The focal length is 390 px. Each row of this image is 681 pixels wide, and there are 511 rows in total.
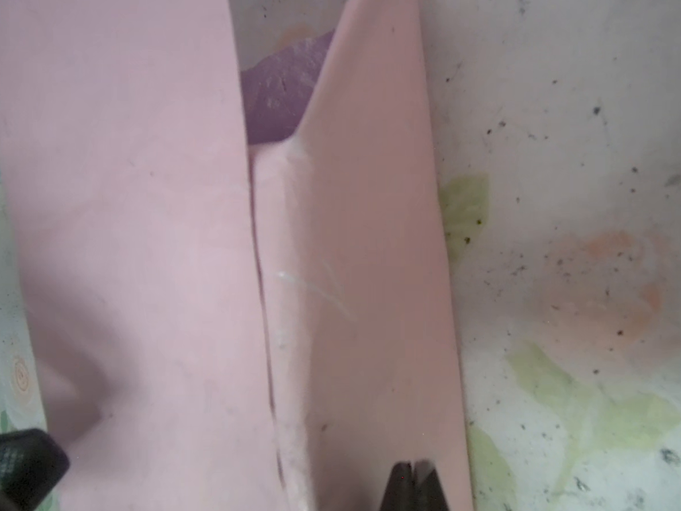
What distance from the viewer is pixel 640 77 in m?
0.10

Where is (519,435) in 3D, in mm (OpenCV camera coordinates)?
(66, 62, 129)

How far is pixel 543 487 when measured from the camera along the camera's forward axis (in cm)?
12.5

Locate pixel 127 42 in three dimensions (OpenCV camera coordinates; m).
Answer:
(-0.049, -0.047, 0.104)

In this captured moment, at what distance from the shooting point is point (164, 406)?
0.381ft

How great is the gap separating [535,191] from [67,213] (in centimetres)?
14.6

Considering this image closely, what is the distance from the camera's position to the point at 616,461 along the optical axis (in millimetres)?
110

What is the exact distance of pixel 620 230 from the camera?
10.5cm

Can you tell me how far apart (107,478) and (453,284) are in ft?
0.42

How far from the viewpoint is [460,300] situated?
139 mm

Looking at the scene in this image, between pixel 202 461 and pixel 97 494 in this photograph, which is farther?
pixel 97 494

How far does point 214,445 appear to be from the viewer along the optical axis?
0.335ft

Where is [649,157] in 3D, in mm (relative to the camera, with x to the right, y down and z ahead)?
(91, -27, 99)

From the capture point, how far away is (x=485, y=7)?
0.409 feet

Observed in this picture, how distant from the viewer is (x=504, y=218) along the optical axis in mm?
127

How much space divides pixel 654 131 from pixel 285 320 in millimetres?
113

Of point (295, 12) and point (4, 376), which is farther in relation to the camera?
point (4, 376)

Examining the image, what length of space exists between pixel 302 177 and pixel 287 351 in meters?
0.03

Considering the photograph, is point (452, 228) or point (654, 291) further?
point (452, 228)

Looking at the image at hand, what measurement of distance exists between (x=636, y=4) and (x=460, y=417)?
13.6 centimetres

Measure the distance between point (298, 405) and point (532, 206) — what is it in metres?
0.09

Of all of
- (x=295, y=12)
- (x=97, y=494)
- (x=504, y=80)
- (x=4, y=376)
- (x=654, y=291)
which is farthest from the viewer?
(x=4, y=376)

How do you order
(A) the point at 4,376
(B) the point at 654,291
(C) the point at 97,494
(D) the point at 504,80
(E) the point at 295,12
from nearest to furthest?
(B) the point at 654,291 → (D) the point at 504,80 → (C) the point at 97,494 → (E) the point at 295,12 → (A) the point at 4,376
